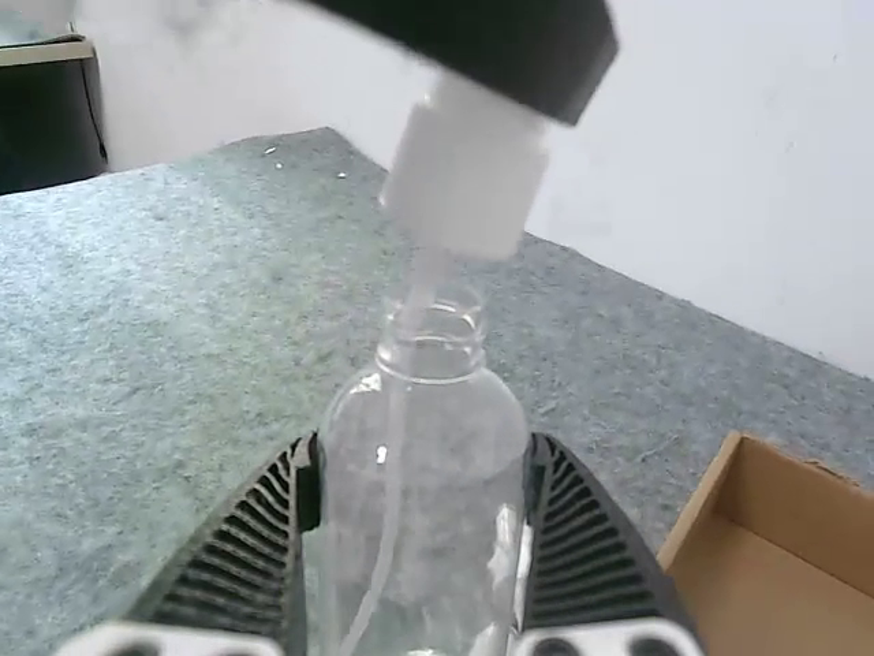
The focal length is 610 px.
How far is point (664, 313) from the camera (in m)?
0.523
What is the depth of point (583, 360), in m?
0.458
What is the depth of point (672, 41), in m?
0.497
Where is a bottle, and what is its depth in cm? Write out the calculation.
Pixel: (424, 436)
Endpoints: (322, 469), (523, 472)
Apparent size = sqrt((523 - 322)^2 + (472 - 469)^2) = 201 px
Actual size: about 4.0 cm
Depth = focal length * actual size / apparent size = 610 * 4.0 / 201 = 12.1 cm
